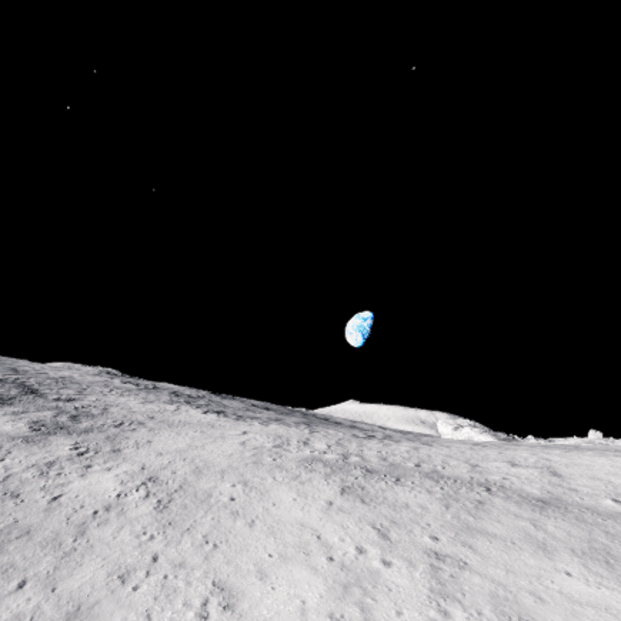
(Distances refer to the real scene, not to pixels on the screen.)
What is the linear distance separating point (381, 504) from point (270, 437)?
15.3 metres

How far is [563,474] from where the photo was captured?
67.7 ft

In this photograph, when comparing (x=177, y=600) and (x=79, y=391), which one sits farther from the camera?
(x=79, y=391)

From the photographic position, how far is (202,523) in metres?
13.7

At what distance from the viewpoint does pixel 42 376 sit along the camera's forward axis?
182 ft

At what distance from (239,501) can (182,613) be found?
6.77 metres

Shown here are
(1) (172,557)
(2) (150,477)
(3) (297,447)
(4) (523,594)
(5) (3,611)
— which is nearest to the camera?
(5) (3,611)

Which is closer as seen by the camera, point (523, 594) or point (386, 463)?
point (523, 594)

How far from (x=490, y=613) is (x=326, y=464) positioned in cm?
1311

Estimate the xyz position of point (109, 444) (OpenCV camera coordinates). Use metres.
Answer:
(-10.57, 7.14, 22.80)

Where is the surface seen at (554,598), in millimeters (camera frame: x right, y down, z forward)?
(5324, 6406, 10124)

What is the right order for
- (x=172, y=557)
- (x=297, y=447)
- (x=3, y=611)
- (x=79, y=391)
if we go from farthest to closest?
(x=79, y=391) > (x=297, y=447) > (x=172, y=557) > (x=3, y=611)

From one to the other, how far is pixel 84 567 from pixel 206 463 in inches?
410

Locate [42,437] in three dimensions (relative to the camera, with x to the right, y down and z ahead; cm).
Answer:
(-1408, 677, 2257)

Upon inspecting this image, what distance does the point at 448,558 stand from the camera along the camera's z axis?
1201 cm

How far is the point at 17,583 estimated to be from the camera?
970cm

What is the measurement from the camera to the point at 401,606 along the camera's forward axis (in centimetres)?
974

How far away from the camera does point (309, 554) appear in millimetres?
12038

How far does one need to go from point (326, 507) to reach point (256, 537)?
3525mm

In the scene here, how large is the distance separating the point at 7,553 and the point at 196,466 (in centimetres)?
971

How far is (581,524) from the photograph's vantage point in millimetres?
14336

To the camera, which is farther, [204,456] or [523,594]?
[204,456]

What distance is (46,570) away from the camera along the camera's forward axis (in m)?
10.3
